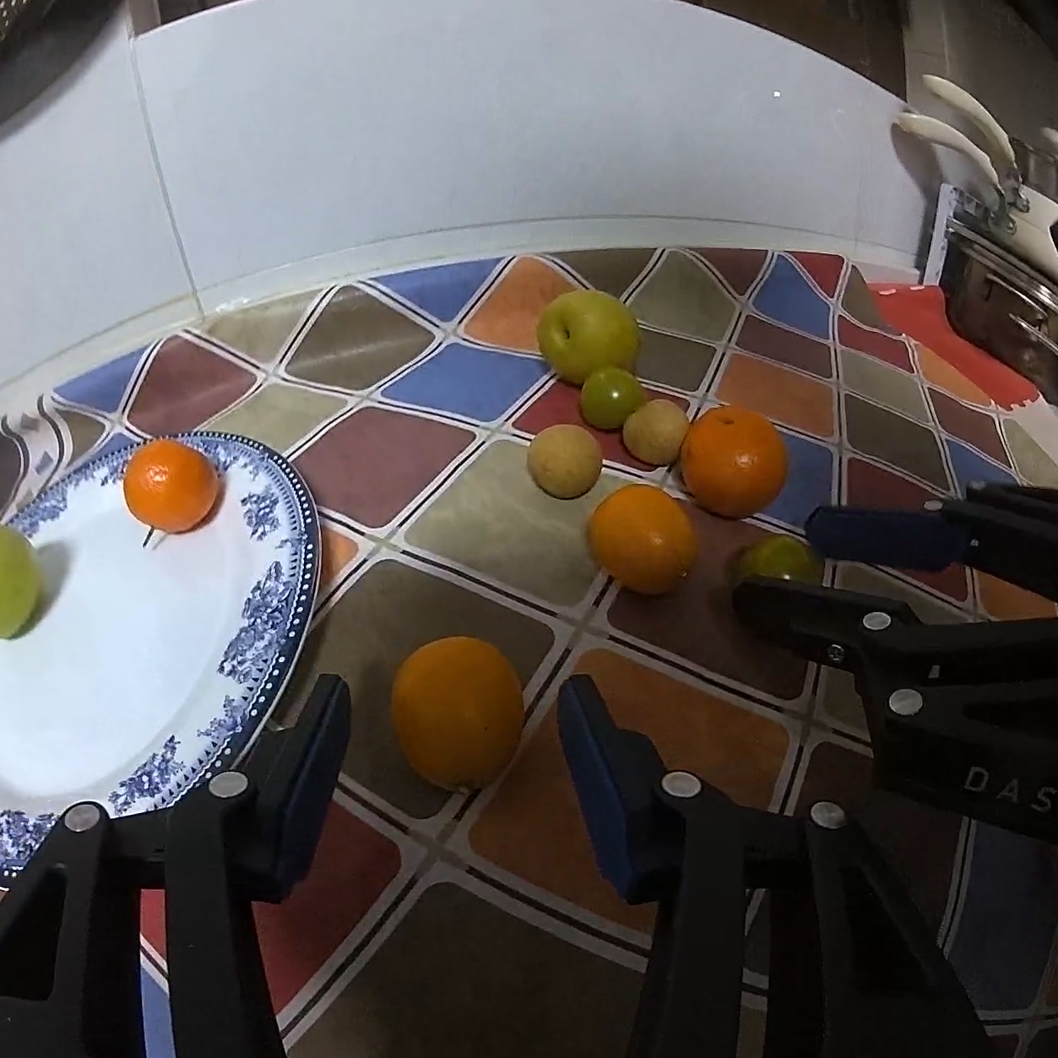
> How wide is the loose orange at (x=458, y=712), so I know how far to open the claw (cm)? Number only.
3.1
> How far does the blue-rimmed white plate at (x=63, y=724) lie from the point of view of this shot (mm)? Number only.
138
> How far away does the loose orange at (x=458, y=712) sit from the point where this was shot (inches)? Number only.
4.3
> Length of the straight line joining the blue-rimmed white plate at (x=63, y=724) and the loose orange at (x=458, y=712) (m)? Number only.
0.144
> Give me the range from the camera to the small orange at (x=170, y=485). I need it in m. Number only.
0.178
